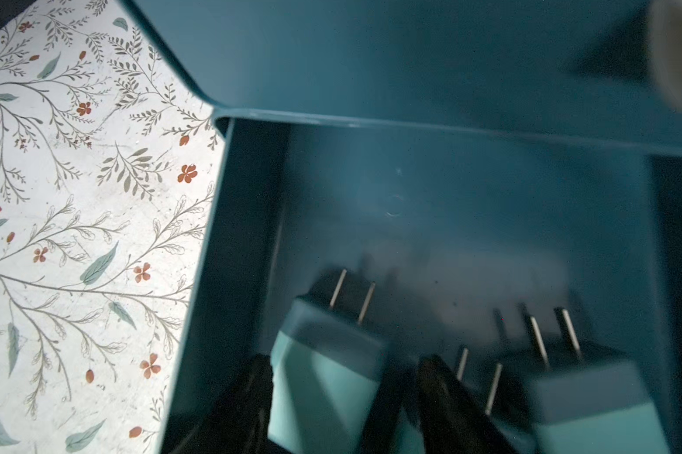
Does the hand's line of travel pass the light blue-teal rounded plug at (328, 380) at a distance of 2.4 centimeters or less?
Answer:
yes
